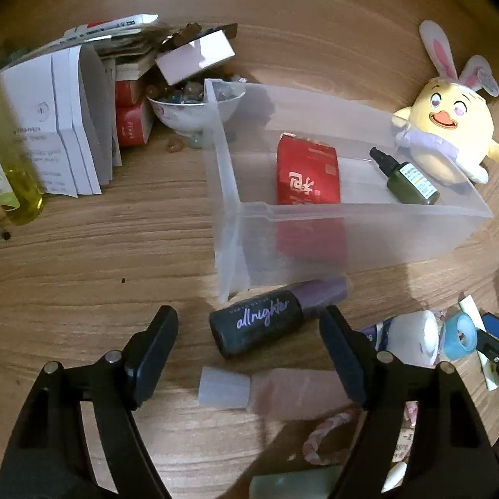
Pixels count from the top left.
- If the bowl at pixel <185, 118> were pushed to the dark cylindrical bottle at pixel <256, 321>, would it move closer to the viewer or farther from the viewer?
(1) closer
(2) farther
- 1
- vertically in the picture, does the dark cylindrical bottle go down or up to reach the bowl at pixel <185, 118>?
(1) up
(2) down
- 1
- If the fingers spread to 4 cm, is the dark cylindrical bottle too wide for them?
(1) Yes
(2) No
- 2
